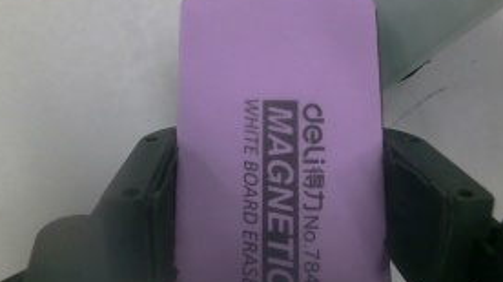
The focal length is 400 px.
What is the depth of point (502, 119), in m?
0.136
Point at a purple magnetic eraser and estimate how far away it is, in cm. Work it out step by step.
Position in the image: (283, 281)
Endpoints: (179, 165), (381, 165)
Size in pixels = 381 - 179 = 202 px
Actual size: about 4.6 cm
Depth = focal length * actual size / size in pixels = 400 * 4.6 / 202 = 9.1 cm
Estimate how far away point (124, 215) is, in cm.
7.1
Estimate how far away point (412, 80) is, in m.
0.140
